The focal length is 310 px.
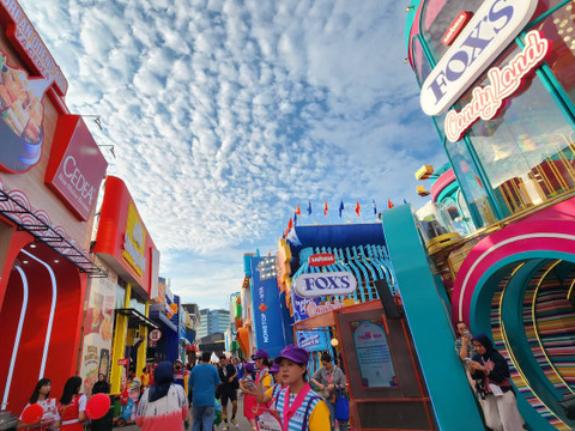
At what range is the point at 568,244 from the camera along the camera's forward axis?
458 centimetres

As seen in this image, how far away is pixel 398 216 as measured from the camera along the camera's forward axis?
295 inches

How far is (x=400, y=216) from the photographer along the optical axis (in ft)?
24.6

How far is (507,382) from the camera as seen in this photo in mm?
5191

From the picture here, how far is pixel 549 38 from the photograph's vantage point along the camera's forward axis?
6.09 meters

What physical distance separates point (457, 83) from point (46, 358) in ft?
38.9

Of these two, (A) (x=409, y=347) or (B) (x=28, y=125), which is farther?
(A) (x=409, y=347)

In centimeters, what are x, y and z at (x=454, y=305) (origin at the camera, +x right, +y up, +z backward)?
(334, -185, -686)

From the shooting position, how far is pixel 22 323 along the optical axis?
7636mm

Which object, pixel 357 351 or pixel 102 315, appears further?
pixel 102 315

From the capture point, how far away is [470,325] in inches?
253

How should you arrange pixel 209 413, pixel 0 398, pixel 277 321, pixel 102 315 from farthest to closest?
1. pixel 277 321
2. pixel 102 315
3. pixel 0 398
4. pixel 209 413

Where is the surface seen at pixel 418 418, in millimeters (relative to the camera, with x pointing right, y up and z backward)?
(2673, -4240, -6935)

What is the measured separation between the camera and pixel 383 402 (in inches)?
285

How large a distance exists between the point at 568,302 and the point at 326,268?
17838mm

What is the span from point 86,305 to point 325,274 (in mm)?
7676

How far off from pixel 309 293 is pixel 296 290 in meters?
0.45

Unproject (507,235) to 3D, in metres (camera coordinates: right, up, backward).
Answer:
(3.56, -0.33, -5.65)

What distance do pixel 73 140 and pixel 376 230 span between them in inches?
828

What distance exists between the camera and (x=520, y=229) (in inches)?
212

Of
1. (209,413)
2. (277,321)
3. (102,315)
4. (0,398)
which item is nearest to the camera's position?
(209,413)

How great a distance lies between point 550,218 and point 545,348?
10.1 feet

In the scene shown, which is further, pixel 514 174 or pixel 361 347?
pixel 361 347
